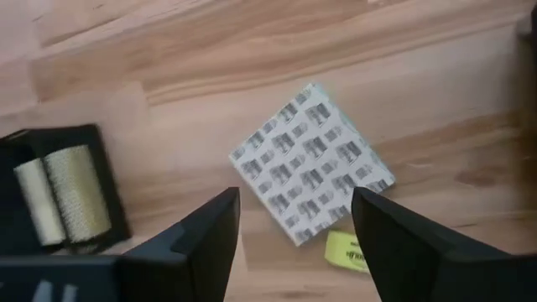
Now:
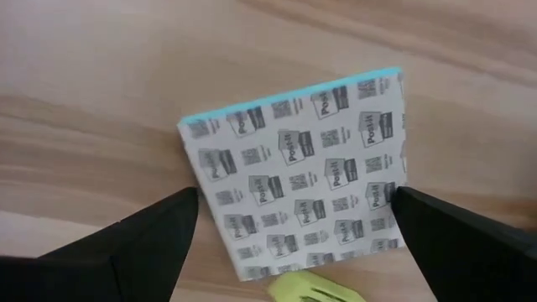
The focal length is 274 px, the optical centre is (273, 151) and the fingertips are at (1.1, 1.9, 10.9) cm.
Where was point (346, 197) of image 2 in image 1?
[328, 161]
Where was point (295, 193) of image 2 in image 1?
[297, 170]
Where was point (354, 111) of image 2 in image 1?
[301, 111]
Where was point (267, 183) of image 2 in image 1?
[279, 170]
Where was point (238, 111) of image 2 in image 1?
[249, 138]
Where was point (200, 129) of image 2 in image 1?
[238, 154]
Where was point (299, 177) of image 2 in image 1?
[295, 159]
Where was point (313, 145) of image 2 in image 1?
[291, 139]
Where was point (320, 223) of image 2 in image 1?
[322, 185]
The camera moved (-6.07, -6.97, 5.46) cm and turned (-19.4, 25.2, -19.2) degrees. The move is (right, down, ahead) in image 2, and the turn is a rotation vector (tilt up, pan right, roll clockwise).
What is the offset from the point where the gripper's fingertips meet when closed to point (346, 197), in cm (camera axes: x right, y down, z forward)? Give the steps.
Match in image 1: (328, 161)
Lens distortion: small
Without the rotation = (328, 161) rotated by (19.4, -25.2, 19.2) degrees = (216, 63)
Disparity in y = 63 - 197 = -134 px
Pixels from centre = 63 - 151 = -88 px
Depth = (focal length * move down - pixels from centre * move ahead) / disparity = (274 * (-6.97) - (-88) * 5.46) / (-134) = (-1909.78 - (-480.48)) / (-134) = -1429.3 / (-134) = 10.7 cm
Right of the camera = (x - centre x) * depth / focal length = (346 - 273) * 10.7 / 274 = 2.9 cm
Down from the camera = (y - centre y) * depth / focal length = (197 - 151) * 10.7 / 274 = 1.8 cm
Offset = (right, down, depth) - fingertips = (2.9, 1.8, 10.7) - (1.1, 1.9, 10.9) = (1.8, -0.1, -0.2) cm
Is that point where the fingertips would close? yes
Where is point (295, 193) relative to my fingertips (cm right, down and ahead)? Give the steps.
Match in image 1: (297, 170)
Lens distortion: small
Without the rotation = (297, 170) rotated by (19.4, -25.2, 19.2) degrees = (180, 59)
Disparity in y = 59 - 193 = -134 px
Pixels from centre = 59 - 151 = -92 px
Depth = (focal length * move down - pixels from centre * move ahead) / disparity = (274 * (-6.97) - (-92) * 5.46) / (-134) = (-1909.78 - (-502.32)) / (-134) = -1407.46 / (-134) = 10.5 cm
Right of the camera = (x - centre x) * depth / focal length = (295 - 273) * 10.5 / 274 = 0.8 cm
Down from the camera = (y - centre y) * depth / focal length = (193 - 151) * 10.5 / 274 = 1.6 cm
Offset = (right, down, depth) - fingertips = (0.8, 1.6, 10.5) - (1.1, 1.9, 10.9) = (-0.3, -0.3, -0.4) cm
Is that point where the fingertips would close? yes
